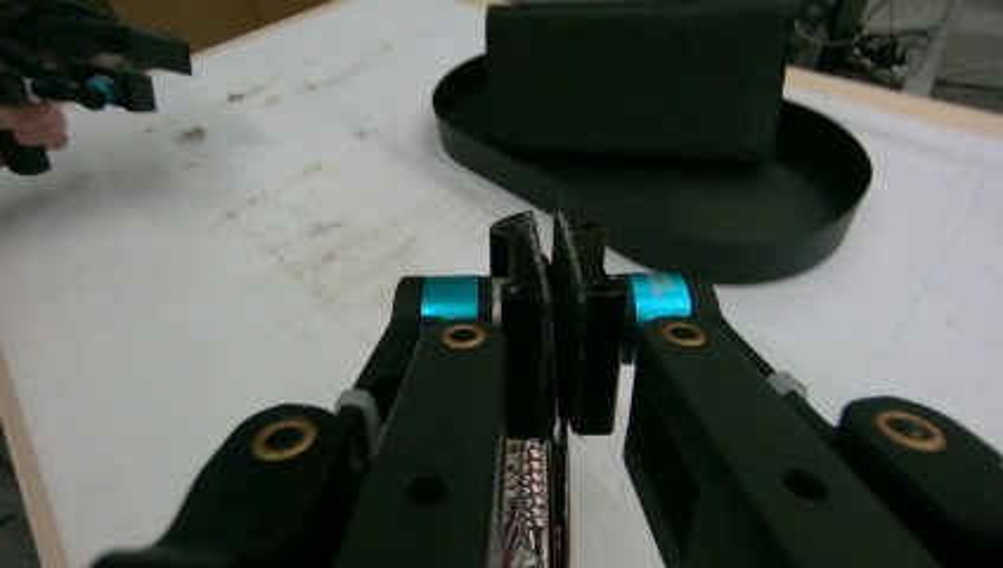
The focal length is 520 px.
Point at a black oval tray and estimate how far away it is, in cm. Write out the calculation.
Location: (732, 223)
Endpoints: (445, 147), (855, 207)
Size in pixels = sqrt((855 - 445)^2 + (207 - 147)^2) = 414 px
True size: about 25.2 cm
Depth = focal length * true size / size in pixels = 520 * 25.2 / 414 = 31.7 cm
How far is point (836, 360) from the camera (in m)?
0.225
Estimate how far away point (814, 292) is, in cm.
25.2
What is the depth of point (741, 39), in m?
0.299
